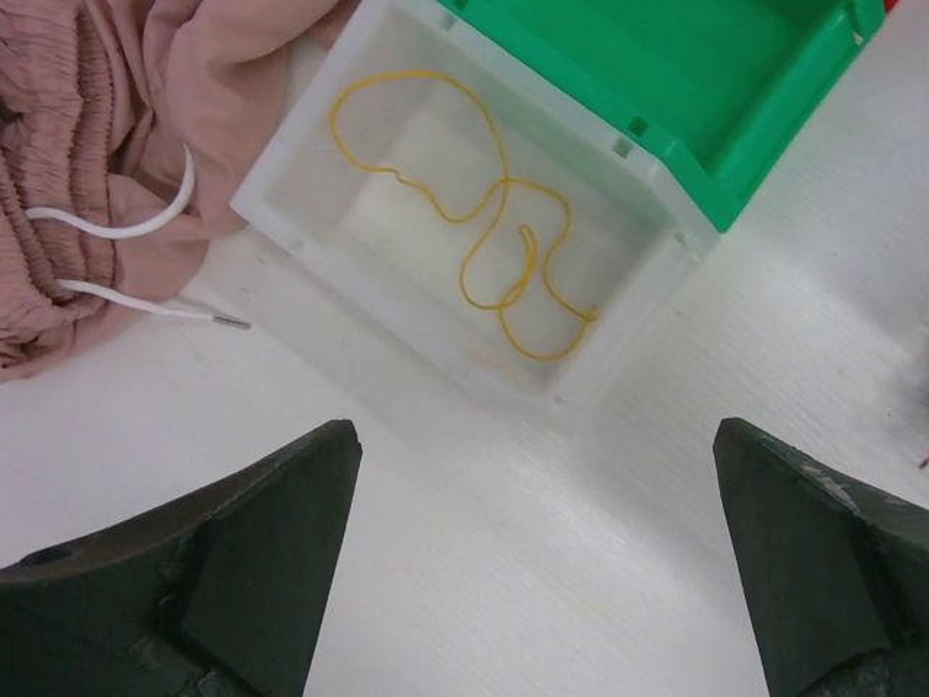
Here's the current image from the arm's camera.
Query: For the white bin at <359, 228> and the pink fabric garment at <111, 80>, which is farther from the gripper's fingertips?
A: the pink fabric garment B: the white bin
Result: A
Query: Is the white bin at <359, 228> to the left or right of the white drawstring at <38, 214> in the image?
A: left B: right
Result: B
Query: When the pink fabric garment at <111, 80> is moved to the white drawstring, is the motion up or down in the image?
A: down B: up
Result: A
